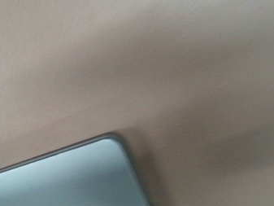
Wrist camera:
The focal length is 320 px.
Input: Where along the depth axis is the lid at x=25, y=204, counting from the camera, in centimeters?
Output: 23.4 cm.
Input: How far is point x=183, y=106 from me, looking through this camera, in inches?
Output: 8.1 in.
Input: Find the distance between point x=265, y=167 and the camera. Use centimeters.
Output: 20.8 cm.
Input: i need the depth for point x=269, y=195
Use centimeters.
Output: 21.2 cm.
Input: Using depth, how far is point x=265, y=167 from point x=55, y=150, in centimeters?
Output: 14.2 cm.
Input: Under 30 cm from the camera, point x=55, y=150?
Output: Yes.
